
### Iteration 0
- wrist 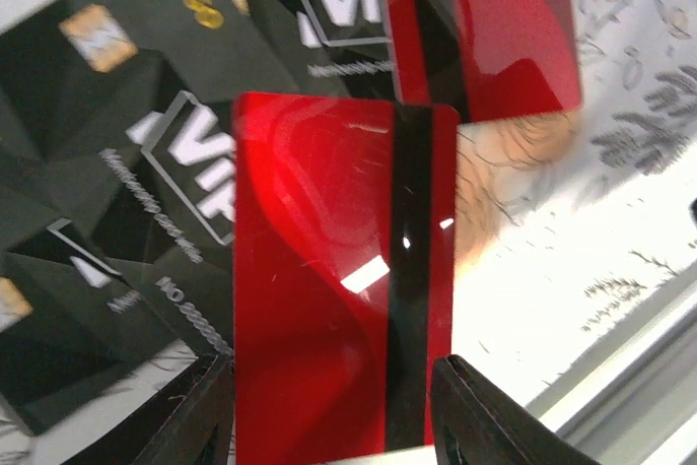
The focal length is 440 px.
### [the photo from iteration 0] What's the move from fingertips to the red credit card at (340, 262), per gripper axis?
1 mm to the right; 20 mm up; 16 mm forward


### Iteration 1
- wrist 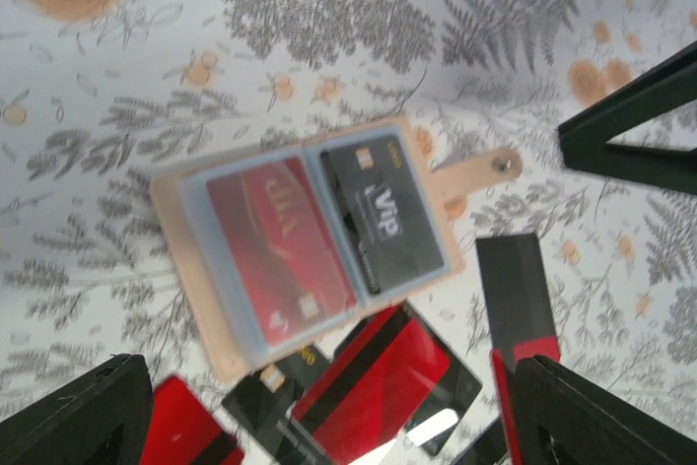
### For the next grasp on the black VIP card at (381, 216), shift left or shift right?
right

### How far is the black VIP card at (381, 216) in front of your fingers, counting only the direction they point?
158 mm

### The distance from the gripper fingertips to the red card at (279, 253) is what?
128 mm

